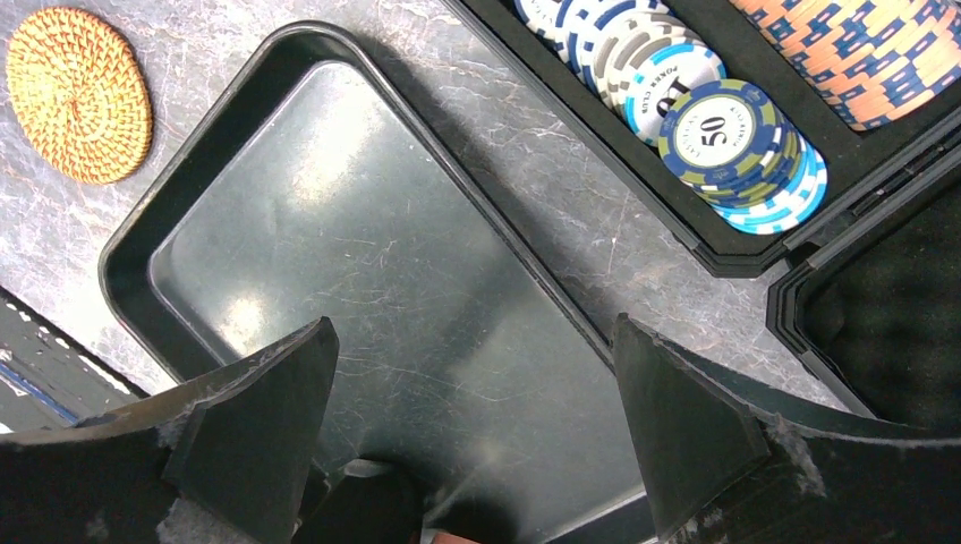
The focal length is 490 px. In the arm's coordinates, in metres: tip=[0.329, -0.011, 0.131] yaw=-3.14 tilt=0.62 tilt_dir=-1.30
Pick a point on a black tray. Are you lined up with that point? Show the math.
Black tray: at (312, 215)
Going straight down, the gripper lands at: (512, 250)
Offset right in the image ≈ -0.122 m
Offset up in the image ≈ 0.009 m
Image right, in the arm's axes = (cos(yaw), sin(yaw)) = (cos(-3.14), sin(-3.14)) = (-1.000, -0.002)
Image up, in the arm's axes = (-sin(yaw), cos(yaw)) = (0.002, -1.000)
Move = offset right · image right + offset up · image up = -0.122 · (-1.000, -0.002) + 0.009 · (0.002, -1.000) = (0.122, -0.009) m
Goal = tip + move = (0.329, -0.011) + (0.122, -0.009) = (0.451, -0.020) m
Distance to move = √(0.122² + (-0.009)²) = 0.122 m
Lined up (within 0.02 m)? 0.122 ≥ 0.02, so no
